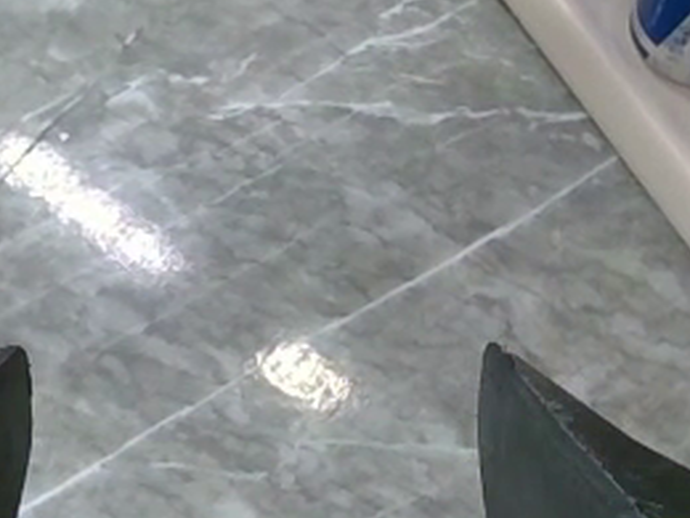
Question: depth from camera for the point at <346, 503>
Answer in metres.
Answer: I'd estimate 0.40 m.

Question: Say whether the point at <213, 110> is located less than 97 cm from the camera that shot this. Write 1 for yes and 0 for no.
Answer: 1

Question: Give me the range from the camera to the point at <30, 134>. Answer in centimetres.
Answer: I'd estimate 47 cm.

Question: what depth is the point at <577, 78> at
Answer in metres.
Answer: Around 0.44 m.

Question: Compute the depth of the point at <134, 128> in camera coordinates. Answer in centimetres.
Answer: Around 46 cm.

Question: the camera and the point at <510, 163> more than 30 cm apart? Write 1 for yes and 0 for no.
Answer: 1

